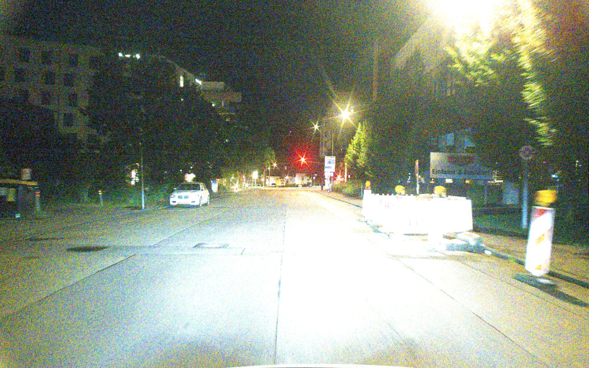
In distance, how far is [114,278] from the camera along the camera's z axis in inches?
314

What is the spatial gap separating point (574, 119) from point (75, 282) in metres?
10.9

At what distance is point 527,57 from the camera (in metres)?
12.4

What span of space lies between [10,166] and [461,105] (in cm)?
1710

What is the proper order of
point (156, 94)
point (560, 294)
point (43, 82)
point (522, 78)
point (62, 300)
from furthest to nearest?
point (43, 82) → point (156, 94) → point (522, 78) → point (560, 294) → point (62, 300)

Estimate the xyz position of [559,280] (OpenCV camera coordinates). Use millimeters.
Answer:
(4310, 1574, 8210)

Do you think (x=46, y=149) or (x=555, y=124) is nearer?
(x=555, y=124)

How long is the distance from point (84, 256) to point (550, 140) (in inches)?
437

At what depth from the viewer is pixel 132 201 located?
2915cm

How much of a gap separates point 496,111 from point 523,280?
8.90m

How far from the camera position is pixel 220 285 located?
7.48 m

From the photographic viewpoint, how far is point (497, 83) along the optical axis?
15.8m

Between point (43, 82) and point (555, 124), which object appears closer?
point (555, 124)

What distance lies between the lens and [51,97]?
73.8 m

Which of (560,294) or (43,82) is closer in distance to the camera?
(560,294)

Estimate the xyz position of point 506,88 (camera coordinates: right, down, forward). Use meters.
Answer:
(6.36, -2.73, 15.24)

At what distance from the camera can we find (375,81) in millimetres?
64735

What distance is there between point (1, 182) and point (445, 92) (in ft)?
109

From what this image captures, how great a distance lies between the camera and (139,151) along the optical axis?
31.7 meters

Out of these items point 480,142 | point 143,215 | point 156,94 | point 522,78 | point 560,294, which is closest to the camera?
point 560,294

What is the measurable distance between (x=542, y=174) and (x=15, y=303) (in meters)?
16.8

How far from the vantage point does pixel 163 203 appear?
1229 inches

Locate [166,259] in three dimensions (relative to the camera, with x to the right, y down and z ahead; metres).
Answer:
(-2.66, 1.50, 9.91)
